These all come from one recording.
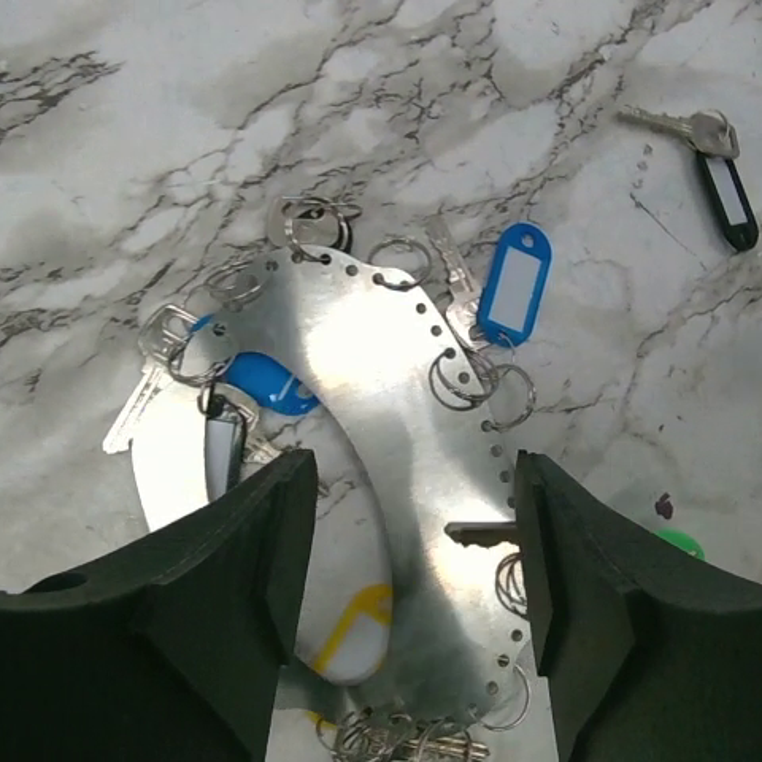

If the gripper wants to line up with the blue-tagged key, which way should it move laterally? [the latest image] right
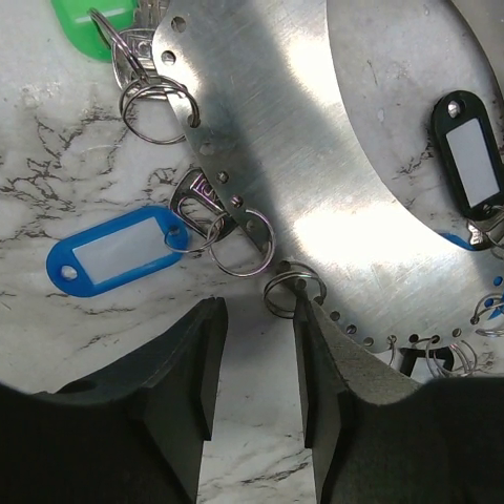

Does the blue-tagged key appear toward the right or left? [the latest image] left
